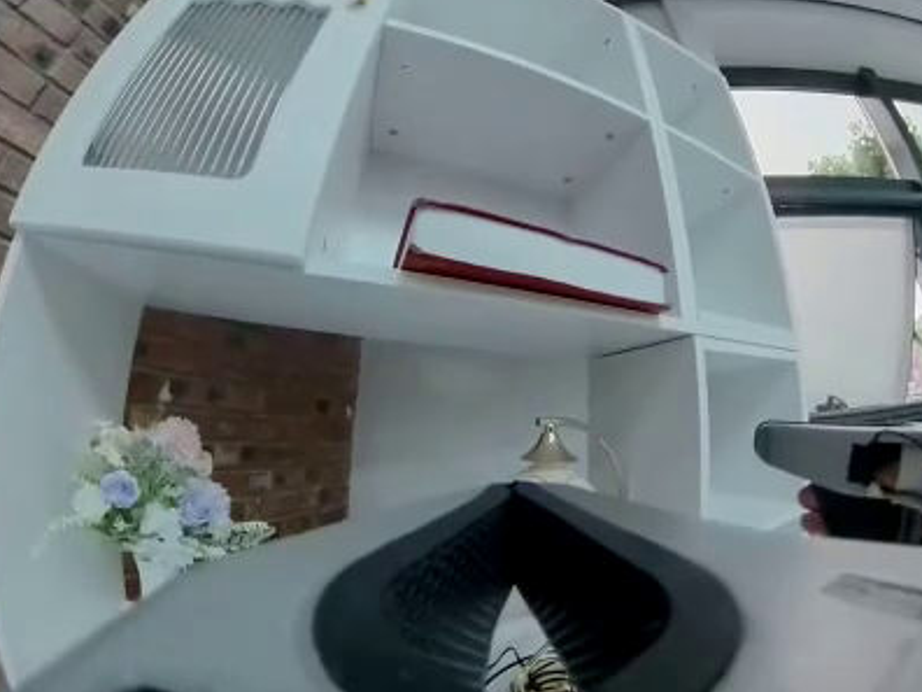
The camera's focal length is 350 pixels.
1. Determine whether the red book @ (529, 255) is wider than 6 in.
nope
